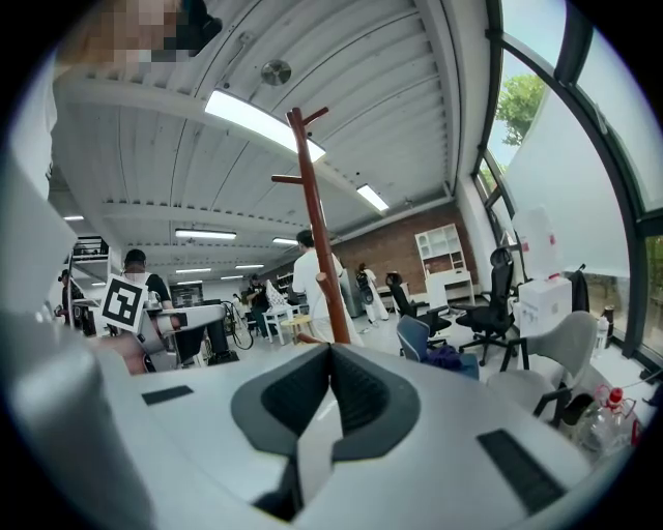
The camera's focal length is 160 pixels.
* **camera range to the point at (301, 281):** 151.0cm
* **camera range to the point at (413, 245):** 408.1cm
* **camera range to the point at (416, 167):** 253.9cm
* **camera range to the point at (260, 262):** 511.0cm
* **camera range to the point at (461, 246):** 336.8cm
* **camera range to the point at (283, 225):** 381.9cm
